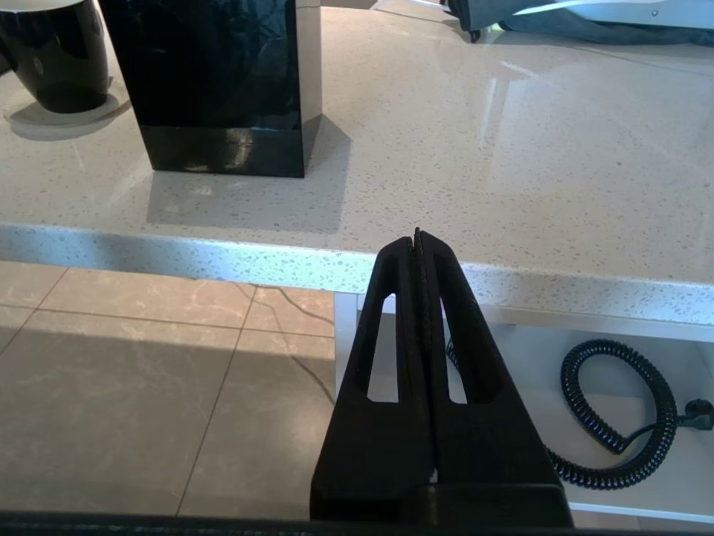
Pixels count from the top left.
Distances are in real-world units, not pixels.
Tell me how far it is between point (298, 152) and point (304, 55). 6.7 centimeters
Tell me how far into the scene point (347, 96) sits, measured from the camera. 47.8 centimeters
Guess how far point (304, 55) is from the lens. 32.9 centimeters
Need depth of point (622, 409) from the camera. 55.4 centimeters
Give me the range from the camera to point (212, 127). 35.3 centimeters
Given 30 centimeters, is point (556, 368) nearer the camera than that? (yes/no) no
